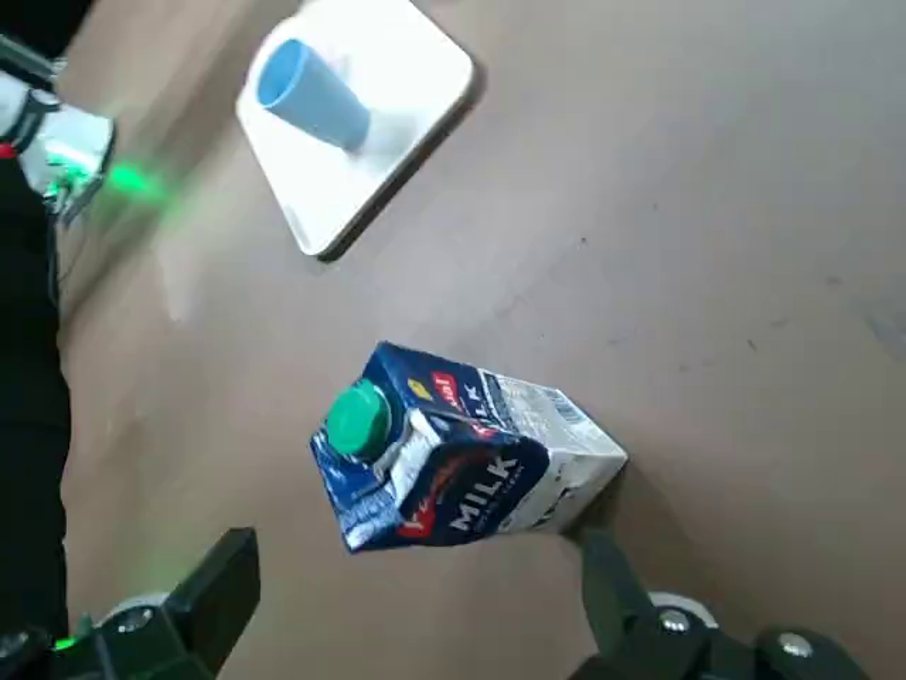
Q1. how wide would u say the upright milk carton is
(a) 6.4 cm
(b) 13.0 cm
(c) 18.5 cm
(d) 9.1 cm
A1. d

